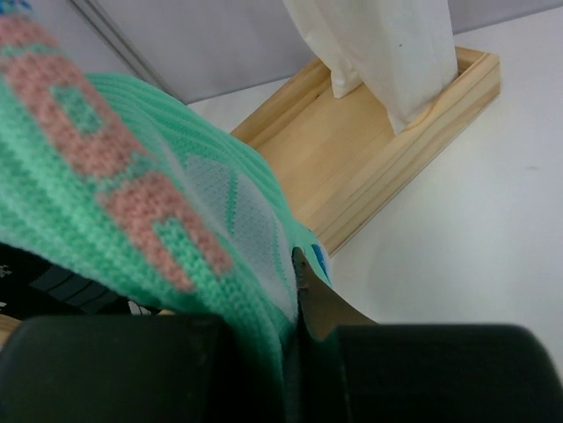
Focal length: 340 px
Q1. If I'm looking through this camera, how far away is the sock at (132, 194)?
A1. About 5.7 centimeters

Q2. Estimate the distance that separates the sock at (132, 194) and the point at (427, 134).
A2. About 34.5 centimeters

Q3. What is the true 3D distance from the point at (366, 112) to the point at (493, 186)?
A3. About 19.3 centimeters

